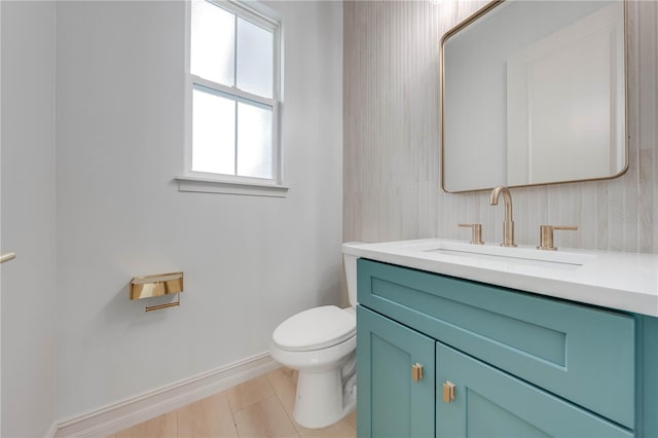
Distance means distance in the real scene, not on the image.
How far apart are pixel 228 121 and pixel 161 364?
1.35 meters

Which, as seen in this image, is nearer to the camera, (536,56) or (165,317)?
(536,56)

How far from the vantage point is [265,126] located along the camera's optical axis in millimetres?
1678

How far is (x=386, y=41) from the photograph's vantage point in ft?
5.19

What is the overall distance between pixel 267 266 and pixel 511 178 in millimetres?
1343

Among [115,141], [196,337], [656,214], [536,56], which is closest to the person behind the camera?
[656,214]

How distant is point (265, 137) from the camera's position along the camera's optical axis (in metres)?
1.68

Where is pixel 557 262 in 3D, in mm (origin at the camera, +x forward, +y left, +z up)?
(801, -715, -137)

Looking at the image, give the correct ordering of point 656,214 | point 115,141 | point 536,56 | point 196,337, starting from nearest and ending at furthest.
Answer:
point 656,214
point 536,56
point 115,141
point 196,337

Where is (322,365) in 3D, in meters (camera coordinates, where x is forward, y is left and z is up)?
(1.09, 0.03, -0.62)

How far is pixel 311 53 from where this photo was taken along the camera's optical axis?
1.79m

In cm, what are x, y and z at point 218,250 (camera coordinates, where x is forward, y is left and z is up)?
(143, 62, -18)

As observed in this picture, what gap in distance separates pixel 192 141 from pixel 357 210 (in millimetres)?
1092

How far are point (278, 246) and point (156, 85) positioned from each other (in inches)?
41.3

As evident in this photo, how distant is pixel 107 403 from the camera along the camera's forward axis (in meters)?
1.14

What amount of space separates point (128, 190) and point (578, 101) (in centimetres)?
181

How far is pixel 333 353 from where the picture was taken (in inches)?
43.9

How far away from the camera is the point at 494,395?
0.56 metres

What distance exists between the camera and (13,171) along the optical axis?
0.79m

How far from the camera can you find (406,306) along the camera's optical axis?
2.50 feet

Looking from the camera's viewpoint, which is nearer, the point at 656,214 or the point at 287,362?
the point at 656,214

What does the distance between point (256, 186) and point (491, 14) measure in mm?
1388

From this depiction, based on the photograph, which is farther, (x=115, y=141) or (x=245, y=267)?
(x=245, y=267)
